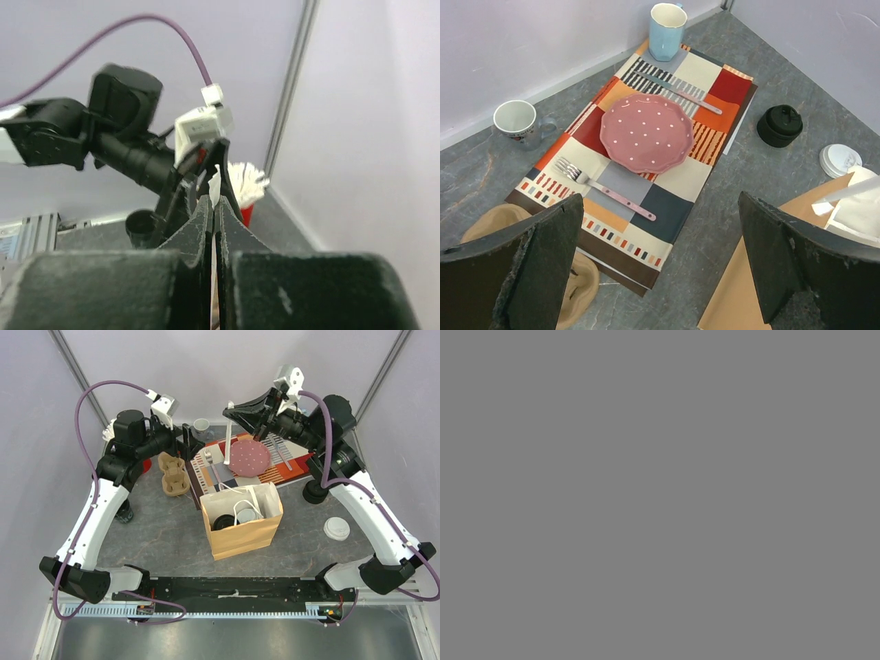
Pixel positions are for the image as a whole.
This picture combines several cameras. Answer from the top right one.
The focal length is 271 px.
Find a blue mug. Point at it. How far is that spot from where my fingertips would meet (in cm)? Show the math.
Where the fingertips would meet: pixel (661, 199), depth ≈ 14.9 cm
Blue mug: pixel (667, 31), depth ≈ 59.2 cm
Forward = object depth - fingertip depth = 59.2 - 14.9 = 44.3 cm
Right of the fingertips ≈ 0.9 cm
Down from the fingertips ≈ -31.4 cm
Distance = √(forward² + right² + down²) = √(44.3² + 0.9² + (-31.4)²) = 54.3 cm
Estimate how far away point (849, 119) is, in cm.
69.6
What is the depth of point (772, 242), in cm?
10.5
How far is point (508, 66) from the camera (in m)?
0.515
